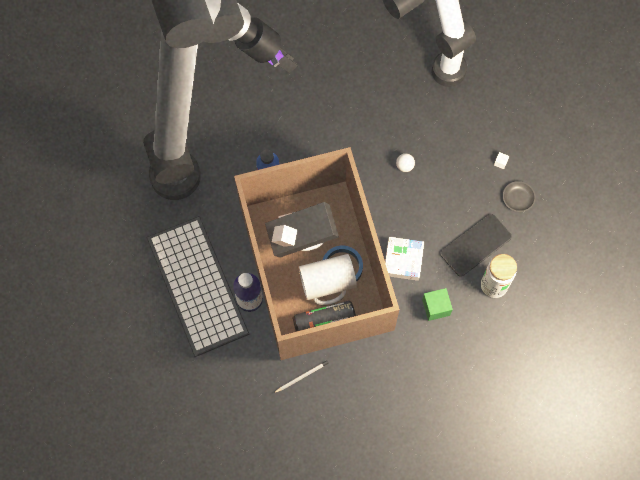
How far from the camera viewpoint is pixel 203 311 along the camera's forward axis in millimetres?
2480

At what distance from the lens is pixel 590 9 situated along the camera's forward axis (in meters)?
2.75

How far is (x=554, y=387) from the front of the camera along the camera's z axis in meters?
2.44

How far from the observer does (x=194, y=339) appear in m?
2.46

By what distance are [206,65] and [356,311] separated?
709 mm

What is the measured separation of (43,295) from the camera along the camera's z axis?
2.51m

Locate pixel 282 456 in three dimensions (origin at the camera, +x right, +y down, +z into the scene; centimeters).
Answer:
(-8.0, 46.2, 239.1)

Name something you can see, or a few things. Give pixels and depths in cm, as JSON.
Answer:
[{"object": "phone", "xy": [475, 245], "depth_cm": 253.7}, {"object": "bottle", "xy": [248, 292], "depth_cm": 238.7}]

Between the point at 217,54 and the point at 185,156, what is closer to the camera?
the point at 185,156

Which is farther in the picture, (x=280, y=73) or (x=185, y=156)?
(x=280, y=73)

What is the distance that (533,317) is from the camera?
2.49 m

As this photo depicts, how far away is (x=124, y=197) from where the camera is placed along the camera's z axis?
8.487 feet

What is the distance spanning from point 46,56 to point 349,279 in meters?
0.94

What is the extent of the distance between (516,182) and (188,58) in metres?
0.89

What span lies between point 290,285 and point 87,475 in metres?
0.60

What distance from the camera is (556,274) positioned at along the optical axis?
2523 millimetres

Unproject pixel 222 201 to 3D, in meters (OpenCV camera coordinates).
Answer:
(-0.225, -0.089, 2.583)

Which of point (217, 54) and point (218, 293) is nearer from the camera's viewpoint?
point (218, 293)
